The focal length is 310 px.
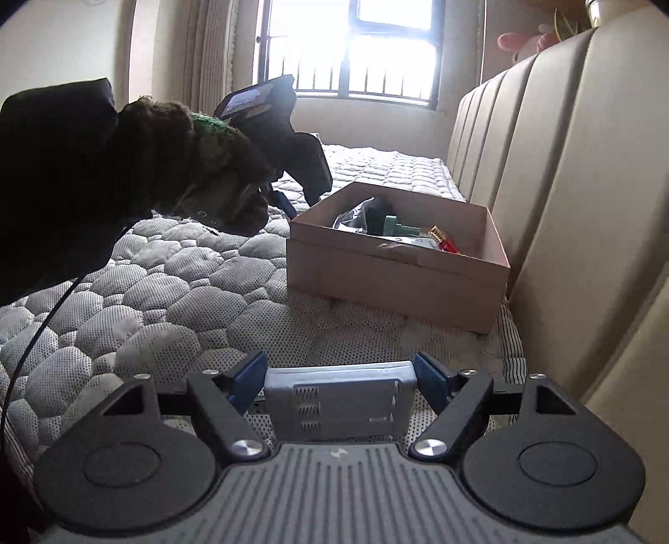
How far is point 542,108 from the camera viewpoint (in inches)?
11.08

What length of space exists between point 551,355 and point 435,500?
218 mm

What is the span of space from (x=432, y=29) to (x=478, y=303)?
234.8cm

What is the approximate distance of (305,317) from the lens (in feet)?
0.915

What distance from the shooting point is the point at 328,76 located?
200.5 centimetres

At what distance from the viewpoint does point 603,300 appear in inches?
5.71

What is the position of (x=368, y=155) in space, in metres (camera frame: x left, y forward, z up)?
(-0.112, 1.132, 0.482)

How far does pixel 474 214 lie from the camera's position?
405mm

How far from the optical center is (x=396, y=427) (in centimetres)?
12.8

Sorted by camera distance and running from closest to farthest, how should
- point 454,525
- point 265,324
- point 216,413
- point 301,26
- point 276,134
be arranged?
point 454,525 < point 216,413 < point 265,324 < point 276,134 < point 301,26

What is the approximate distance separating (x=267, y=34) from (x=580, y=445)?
2813mm

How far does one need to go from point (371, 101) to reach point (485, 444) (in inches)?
93.47

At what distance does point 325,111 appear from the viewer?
82.82 inches

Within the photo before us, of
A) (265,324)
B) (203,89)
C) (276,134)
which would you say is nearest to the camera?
(265,324)

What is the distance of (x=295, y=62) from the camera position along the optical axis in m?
1.998

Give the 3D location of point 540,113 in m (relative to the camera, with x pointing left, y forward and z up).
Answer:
(-0.249, 0.287, 0.209)

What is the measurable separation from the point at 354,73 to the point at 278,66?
624mm

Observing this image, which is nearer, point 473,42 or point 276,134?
point 276,134

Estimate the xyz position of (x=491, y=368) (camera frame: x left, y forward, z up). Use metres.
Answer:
(-0.129, 0.236, -0.074)

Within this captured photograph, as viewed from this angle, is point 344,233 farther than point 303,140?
No

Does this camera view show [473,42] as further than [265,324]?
Yes

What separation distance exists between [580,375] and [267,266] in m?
0.318

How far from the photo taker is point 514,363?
0.238 metres
